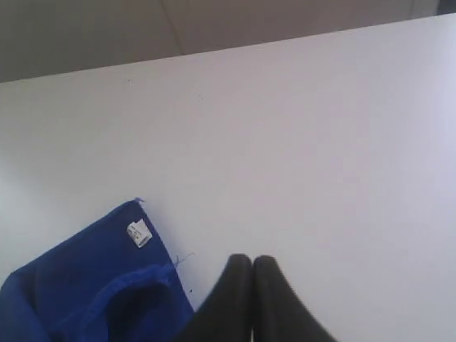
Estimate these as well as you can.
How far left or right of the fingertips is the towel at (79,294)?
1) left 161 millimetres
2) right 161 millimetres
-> 1
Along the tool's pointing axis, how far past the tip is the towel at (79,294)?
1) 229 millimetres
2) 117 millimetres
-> 1
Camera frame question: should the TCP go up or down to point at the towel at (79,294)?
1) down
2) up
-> 1
